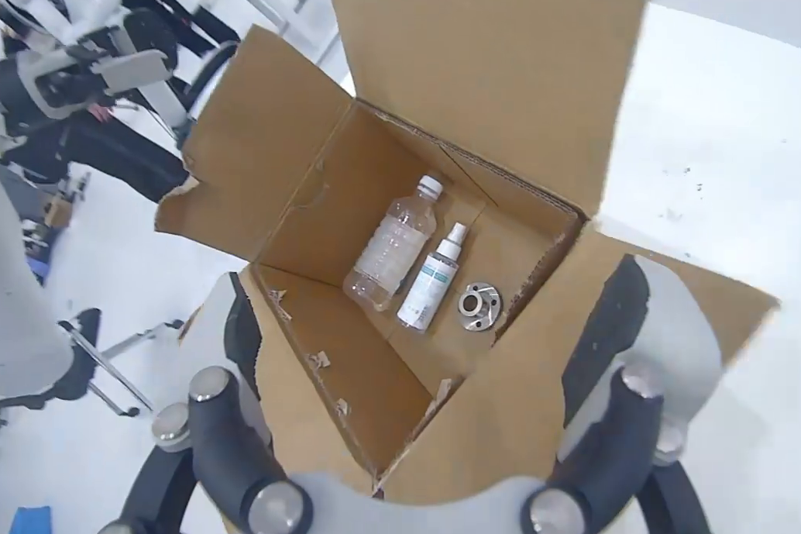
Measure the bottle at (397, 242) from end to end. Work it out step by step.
Real span ≈ 18.2 cm
Endpoints: (360, 303), (436, 180)
Apparent span = √((436 − 360)² + (303 − 180)²) = 145 px
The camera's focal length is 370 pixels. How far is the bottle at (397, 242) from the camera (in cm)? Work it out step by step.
Distance = focal length × real span ÷ apparent span = 370 × 18.2 ÷ 145 = 46.4 cm
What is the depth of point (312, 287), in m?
0.48
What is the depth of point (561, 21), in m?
0.17
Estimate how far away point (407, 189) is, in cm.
50.9
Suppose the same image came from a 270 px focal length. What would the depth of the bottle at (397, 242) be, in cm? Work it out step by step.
Distance = focal length × real span ÷ apparent span = 270 × 18.2 ÷ 145 = 33.9 cm
